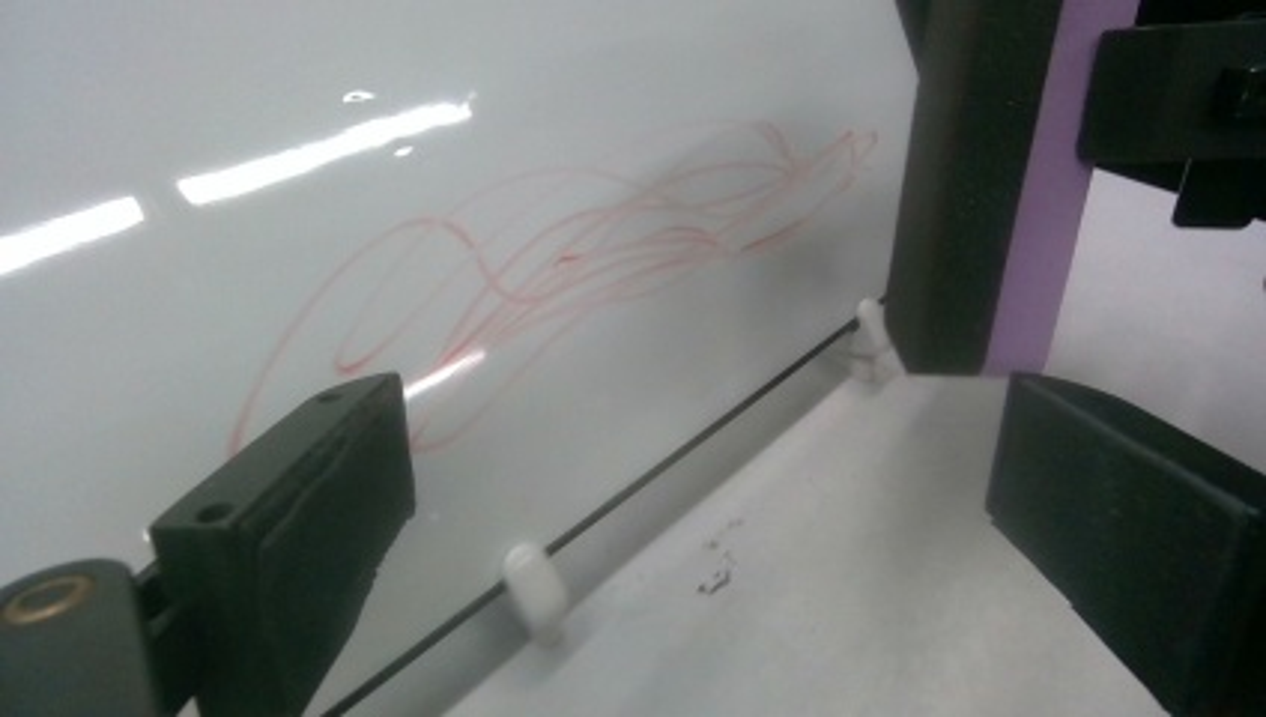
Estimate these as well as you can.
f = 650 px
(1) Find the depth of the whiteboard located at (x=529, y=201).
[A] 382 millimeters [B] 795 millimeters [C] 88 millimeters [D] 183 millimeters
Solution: D
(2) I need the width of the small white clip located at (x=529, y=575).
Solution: 14 millimeters
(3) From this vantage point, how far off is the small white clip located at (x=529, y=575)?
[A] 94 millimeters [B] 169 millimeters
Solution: B
